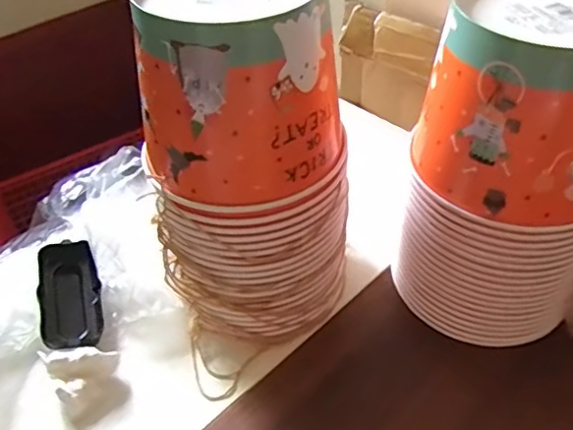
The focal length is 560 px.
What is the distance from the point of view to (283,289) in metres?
0.467

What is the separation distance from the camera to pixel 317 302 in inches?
20.09

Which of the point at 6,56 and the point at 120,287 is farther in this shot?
the point at 6,56

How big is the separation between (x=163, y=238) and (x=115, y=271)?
0.376 feet

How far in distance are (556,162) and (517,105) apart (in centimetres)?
5.0

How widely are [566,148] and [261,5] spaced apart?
0.718 ft

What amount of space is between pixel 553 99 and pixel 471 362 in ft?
0.777

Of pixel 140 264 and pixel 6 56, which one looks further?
pixel 6 56

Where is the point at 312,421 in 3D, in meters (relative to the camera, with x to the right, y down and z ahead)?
(0.020, 0.163, 0.457)

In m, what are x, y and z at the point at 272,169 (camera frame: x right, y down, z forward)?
(-0.010, -0.032, 0.393)

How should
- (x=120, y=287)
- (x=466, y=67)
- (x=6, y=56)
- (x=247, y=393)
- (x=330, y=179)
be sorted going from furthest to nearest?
(x=6, y=56) → (x=120, y=287) → (x=247, y=393) → (x=330, y=179) → (x=466, y=67)

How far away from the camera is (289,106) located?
371mm

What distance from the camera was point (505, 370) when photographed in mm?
474

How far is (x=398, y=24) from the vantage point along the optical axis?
65.7 centimetres

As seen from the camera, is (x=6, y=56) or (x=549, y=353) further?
(x=6, y=56)

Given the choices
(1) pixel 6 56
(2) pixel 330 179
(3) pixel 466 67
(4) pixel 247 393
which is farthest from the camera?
(1) pixel 6 56

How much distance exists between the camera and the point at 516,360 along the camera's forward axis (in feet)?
1.580

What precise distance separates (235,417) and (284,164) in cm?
21.2

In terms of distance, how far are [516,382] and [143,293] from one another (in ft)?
1.091

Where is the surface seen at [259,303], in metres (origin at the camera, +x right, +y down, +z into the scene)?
(-0.022, 0.073, 0.472)

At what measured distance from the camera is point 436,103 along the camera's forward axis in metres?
0.409

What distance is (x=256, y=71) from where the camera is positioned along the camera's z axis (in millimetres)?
351

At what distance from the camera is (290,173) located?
402mm
